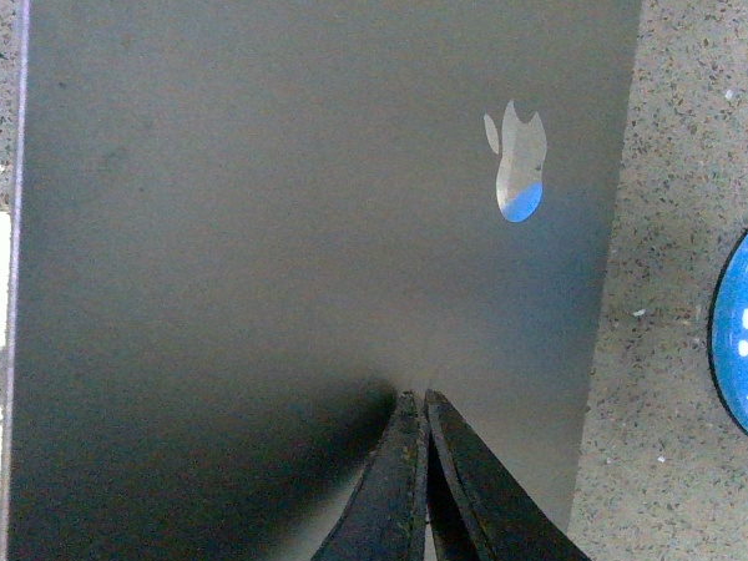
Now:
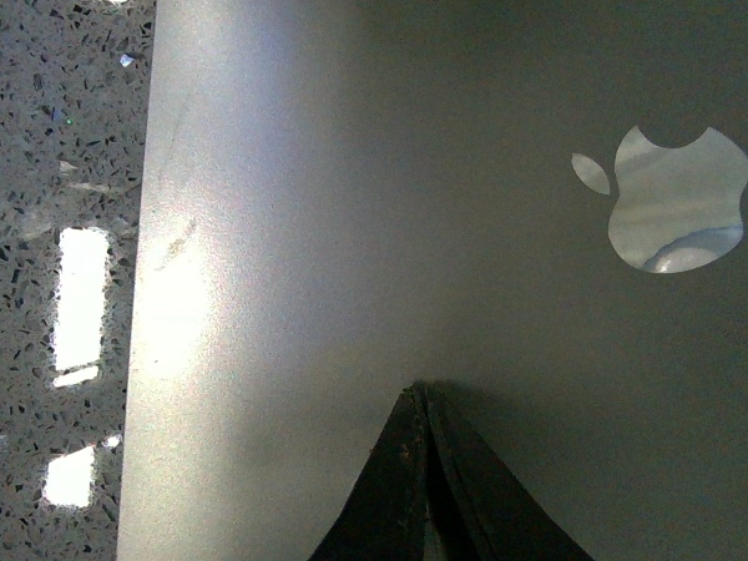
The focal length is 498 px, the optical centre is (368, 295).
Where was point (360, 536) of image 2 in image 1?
on the gripper
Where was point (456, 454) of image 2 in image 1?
on the gripper
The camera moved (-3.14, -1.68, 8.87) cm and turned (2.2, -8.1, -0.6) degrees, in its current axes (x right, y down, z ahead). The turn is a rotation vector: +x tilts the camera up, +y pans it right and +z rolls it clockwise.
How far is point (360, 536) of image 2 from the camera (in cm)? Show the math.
In image 1: it moves with the camera, so can't triangulate
Depth by eye ≈ 6.2 cm
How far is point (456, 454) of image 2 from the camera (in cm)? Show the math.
In image 1: it moves with the camera, so can't triangulate
Depth by eye ≈ 7.8 cm
